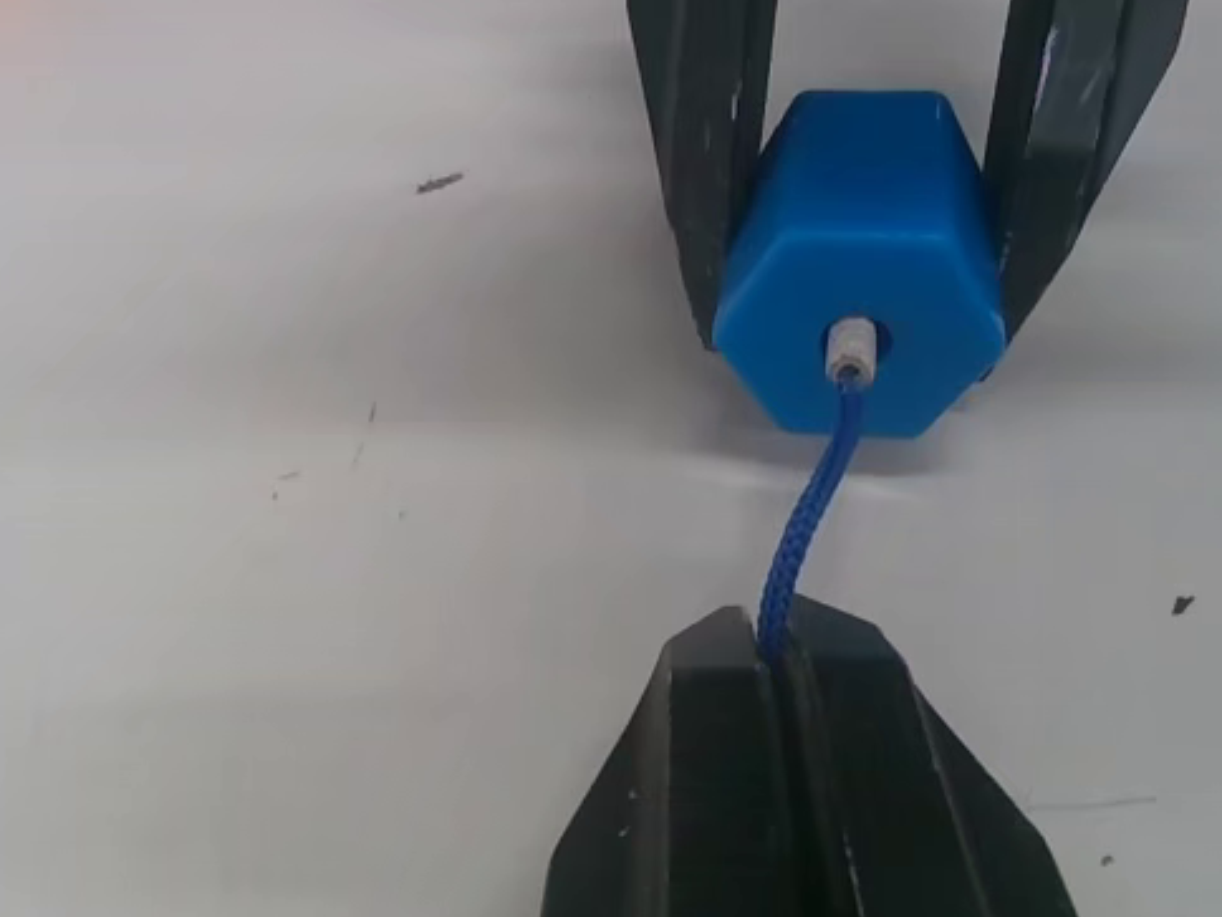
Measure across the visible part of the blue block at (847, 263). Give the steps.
Real size ≈ 2.8 cm
Edge pixels: (727, 260), (992, 267)
Size in the image = √((992 − 727)² + (267 − 260)²) = 265 px
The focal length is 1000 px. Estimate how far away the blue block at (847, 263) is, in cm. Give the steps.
Depth = focal length × real size ÷ size in the image = 1000 × 2.8 ÷ 265 = 10.6 cm
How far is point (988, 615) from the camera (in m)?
0.111
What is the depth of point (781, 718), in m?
0.074
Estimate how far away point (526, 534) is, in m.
0.119
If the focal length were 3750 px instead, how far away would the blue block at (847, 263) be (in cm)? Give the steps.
Depth = focal length × real size ÷ size in the image = 3750 × 2.8 ÷ 265 = 39.6 cm
